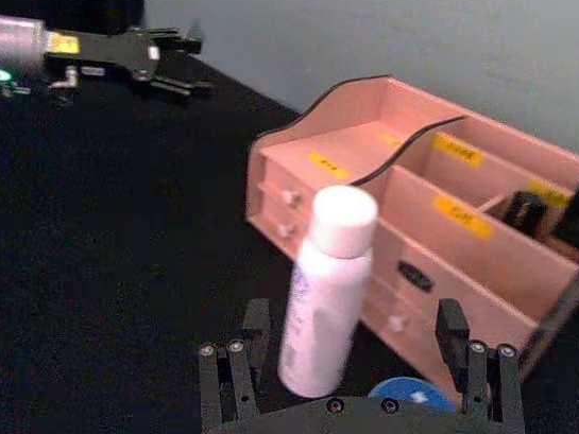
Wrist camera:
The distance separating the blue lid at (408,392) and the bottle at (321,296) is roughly 3 in.
